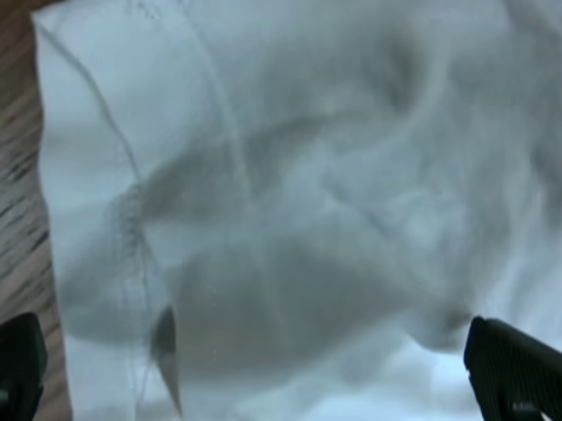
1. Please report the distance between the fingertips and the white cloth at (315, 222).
It's 2.9 centimetres.
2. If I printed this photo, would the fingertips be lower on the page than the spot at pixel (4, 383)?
No.
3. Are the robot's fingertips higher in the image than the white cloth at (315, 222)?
No.
